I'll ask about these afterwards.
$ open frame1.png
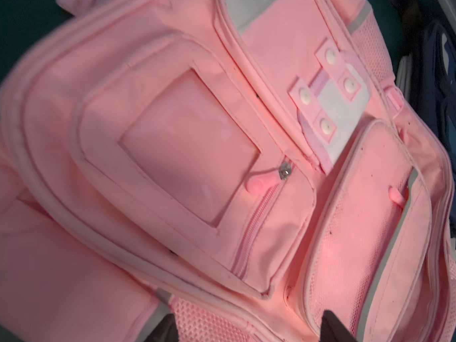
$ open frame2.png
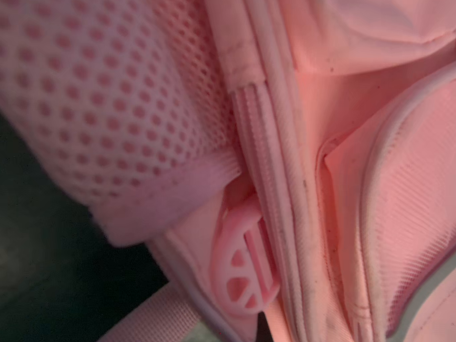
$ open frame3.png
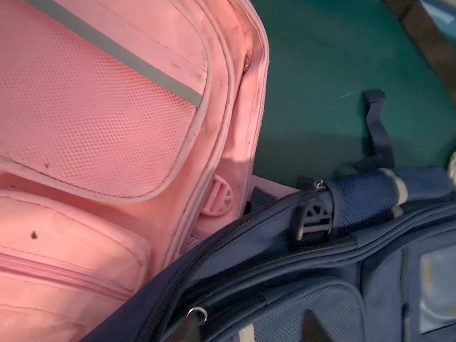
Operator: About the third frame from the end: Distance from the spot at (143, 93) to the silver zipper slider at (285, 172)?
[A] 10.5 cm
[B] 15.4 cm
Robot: A
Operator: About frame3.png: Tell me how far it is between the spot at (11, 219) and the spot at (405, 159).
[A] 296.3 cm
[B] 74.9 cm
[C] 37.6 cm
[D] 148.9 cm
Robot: C
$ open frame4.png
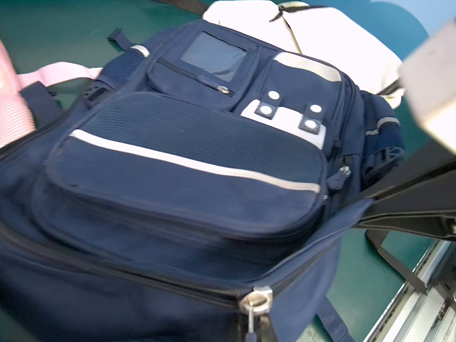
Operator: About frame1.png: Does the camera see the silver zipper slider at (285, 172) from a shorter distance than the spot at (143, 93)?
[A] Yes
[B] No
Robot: B
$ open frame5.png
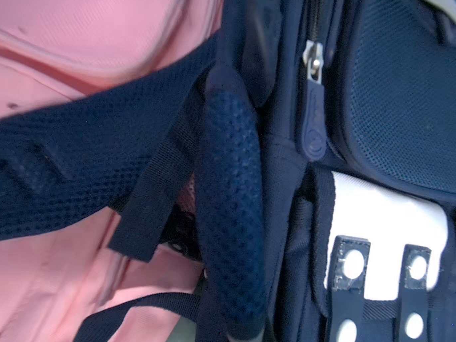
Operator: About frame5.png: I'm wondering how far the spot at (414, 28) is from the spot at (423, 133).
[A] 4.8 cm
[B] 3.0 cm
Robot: A
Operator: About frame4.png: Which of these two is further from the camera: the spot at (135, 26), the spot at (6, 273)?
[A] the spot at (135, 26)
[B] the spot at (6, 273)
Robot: A
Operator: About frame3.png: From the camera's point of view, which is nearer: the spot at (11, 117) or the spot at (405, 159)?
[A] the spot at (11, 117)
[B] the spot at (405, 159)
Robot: A
